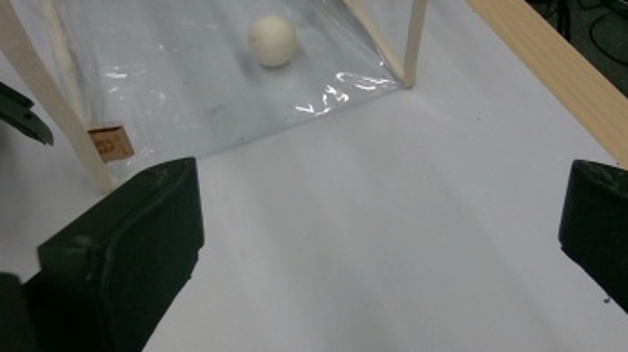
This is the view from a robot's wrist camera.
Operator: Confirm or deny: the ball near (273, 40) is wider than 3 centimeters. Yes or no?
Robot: yes
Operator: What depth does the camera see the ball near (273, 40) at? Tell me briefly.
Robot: The camera is separated from the ball near (273, 40) by 33.2 centimeters.
